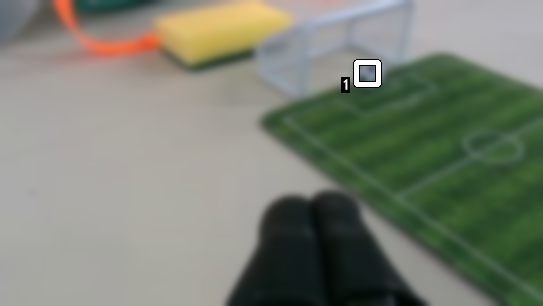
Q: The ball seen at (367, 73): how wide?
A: Approximately 0.022 meters
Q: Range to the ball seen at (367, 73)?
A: Approximately 0.332 meters
